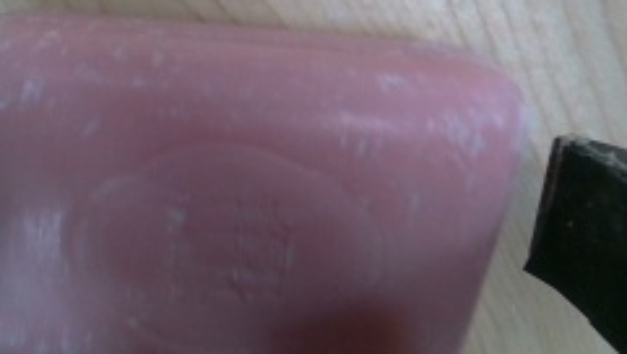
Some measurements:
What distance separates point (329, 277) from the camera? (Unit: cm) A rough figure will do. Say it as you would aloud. seven centimetres
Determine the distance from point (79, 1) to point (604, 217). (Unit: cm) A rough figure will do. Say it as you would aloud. eight centimetres
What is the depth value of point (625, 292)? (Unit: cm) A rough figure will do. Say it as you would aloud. eight centimetres
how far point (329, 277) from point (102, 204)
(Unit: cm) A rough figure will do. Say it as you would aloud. three centimetres
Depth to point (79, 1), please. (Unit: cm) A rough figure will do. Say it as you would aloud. nine centimetres
